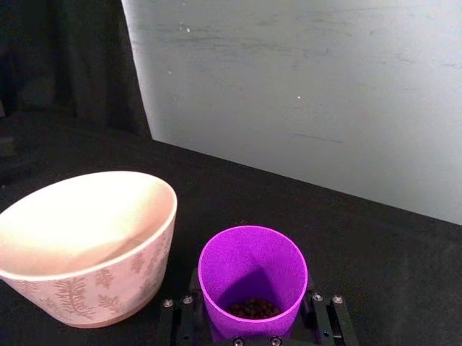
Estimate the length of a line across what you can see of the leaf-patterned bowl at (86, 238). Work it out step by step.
Physical size ≈ 13.0 cm
Edges: (88, 174), (88, 327)
Size in the image = 327 - 174 = 153 px
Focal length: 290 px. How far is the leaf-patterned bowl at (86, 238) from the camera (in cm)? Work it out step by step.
Distance = focal length * physical size / size in the image = 290 * 13.0 / 153 = 24.6 cm
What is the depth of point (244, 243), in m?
0.16
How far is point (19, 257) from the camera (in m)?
0.21
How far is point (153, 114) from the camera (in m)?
0.96
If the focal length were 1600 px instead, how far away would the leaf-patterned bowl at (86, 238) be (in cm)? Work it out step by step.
Distance = focal length * physical size / size in the image = 1600 * 13.0 / 153 = 135.9 cm
